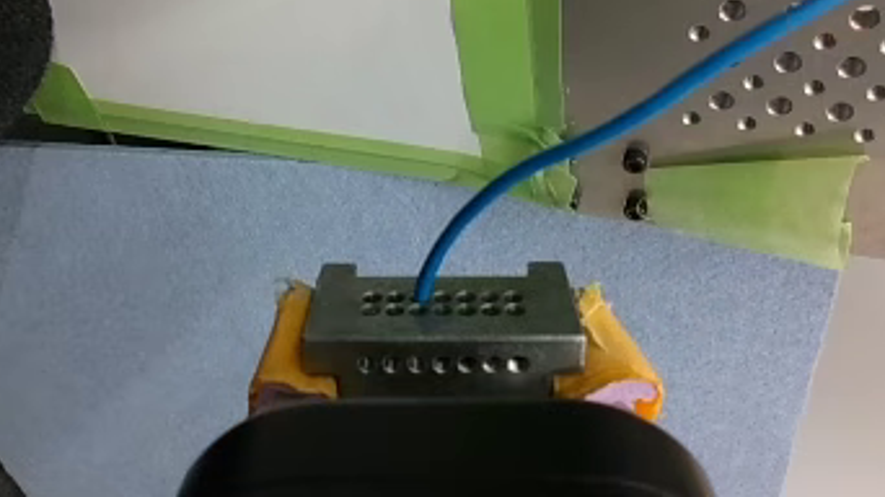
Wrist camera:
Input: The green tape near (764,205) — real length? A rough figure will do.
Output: Maybe 8cm.
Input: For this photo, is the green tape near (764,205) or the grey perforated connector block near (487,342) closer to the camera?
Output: The grey perforated connector block, it seems.
